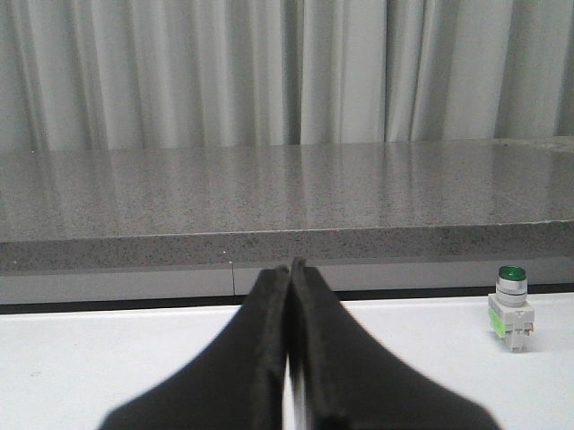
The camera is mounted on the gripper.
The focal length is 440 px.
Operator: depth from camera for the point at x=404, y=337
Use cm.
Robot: 46.9cm.
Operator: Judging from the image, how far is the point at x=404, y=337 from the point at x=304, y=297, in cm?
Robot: 40.7cm.
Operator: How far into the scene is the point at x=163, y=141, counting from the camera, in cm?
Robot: 113.4cm.
